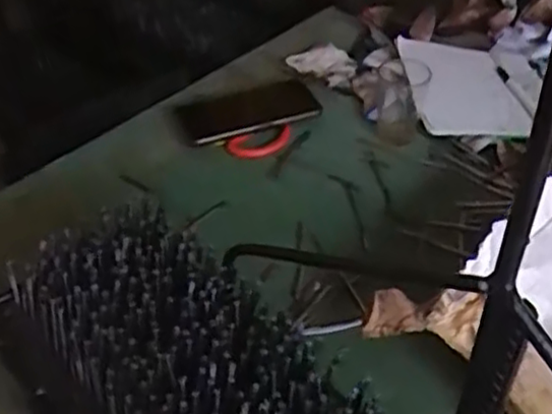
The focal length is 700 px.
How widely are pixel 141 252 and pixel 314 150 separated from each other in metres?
0.36

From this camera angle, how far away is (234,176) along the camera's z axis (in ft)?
2.58

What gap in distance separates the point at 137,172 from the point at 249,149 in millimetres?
128

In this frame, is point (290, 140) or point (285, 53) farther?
point (285, 53)

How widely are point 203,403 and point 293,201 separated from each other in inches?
14.21

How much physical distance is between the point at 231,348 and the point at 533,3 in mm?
830

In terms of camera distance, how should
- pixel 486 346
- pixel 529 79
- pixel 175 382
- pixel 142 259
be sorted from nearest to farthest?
1. pixel 486 346
2. pixel 175 382
3. pixel 142 259
4. pixel 529 79

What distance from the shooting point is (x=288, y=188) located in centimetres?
74.9

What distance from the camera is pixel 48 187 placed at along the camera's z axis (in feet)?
2.52

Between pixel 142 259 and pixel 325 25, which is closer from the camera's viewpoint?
pixel 142 259

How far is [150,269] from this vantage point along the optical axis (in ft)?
1.54

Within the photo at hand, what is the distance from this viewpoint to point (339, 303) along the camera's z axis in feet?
2.02

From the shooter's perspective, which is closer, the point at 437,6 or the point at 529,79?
the point at 529,79

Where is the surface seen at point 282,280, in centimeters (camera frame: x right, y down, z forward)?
(0.6, 6.7, 64.9)

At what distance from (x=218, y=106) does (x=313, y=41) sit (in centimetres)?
25.5

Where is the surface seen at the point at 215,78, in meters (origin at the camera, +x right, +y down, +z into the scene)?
(-0.078, -0.163, 0.900)

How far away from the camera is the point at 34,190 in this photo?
769mm

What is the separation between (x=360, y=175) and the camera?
0.77 m

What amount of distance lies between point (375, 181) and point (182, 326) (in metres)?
0.39

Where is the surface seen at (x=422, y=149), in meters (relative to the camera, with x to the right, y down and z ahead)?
(0.165, -0.065, 0.789)

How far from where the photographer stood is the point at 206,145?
806 millimetres

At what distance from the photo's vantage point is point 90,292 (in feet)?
1.50

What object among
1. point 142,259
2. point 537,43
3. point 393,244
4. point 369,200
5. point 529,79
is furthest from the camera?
point 537,43
